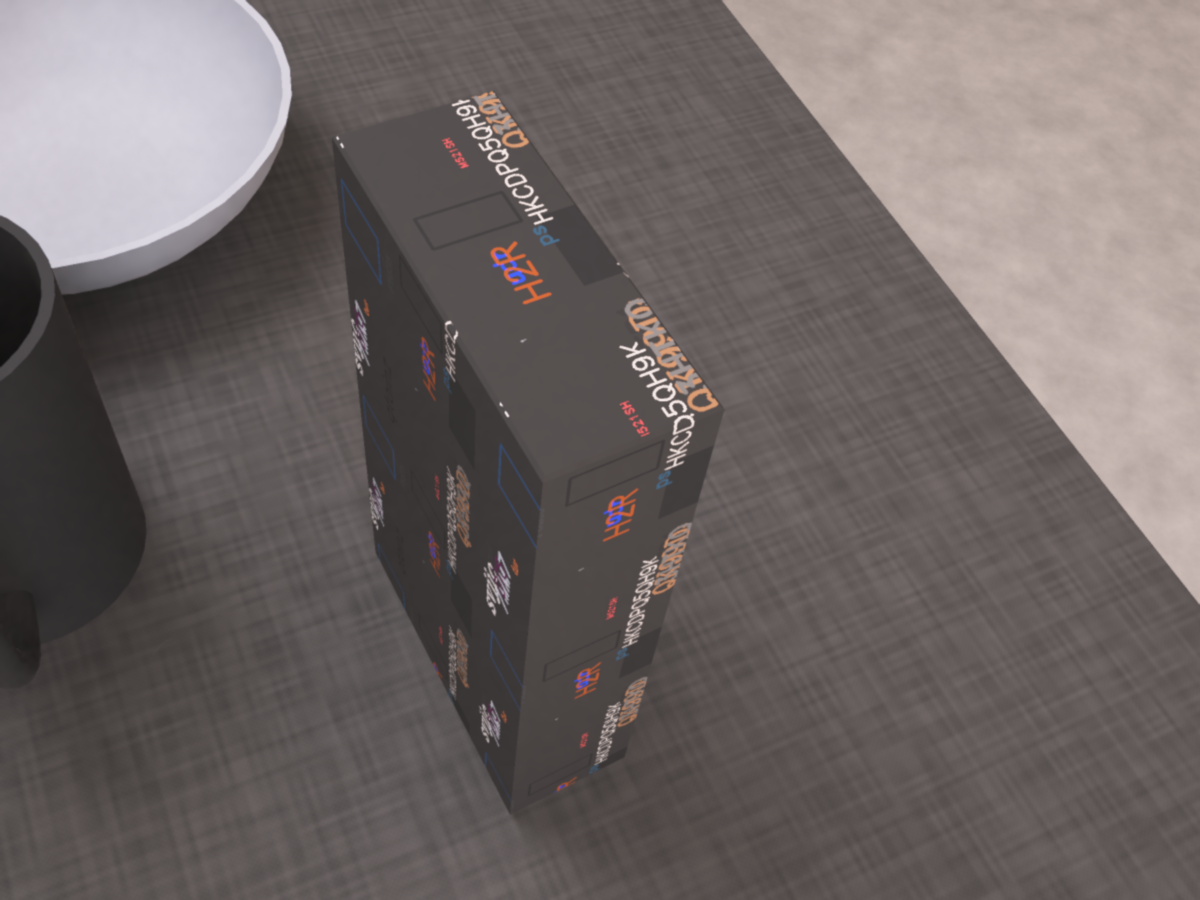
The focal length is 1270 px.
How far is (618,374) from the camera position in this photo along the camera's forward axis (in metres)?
0.228

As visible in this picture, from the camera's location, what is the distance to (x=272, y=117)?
0.456 metres

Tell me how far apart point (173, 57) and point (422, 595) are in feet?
0.867

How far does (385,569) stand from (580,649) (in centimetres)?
12.4

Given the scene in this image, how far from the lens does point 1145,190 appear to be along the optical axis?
1631mm

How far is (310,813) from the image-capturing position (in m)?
0.347

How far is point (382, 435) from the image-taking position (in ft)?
1.048

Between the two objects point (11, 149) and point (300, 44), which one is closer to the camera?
point (11, 149)

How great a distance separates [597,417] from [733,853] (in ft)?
0.585

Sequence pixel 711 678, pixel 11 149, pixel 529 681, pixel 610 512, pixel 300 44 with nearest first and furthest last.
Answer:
pixel 610 512 → pixel 529 681 → pixel 711 678 → pixel 11 149 → pixel 300 44

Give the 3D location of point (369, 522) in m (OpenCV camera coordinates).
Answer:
(-0.073, 0.023, 0.401)

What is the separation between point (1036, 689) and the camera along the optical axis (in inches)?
15.30

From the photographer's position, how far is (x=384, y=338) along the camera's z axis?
279 mm

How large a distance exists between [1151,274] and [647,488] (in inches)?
58.39

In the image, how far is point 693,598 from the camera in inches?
15.58

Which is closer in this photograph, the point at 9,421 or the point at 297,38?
the point at 9,421

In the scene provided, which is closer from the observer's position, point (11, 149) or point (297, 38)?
point (11, 149)

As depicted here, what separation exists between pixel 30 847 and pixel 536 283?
0.711 ft

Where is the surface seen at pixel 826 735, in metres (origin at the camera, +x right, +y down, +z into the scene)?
(0.067, 0.084, 0.374)

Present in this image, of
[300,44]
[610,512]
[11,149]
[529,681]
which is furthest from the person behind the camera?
[300,44]

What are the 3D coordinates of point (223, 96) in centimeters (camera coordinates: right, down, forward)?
(-14.3, -13.4, 48.1)

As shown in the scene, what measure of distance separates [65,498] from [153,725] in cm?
7.1

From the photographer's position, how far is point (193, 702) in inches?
14.24
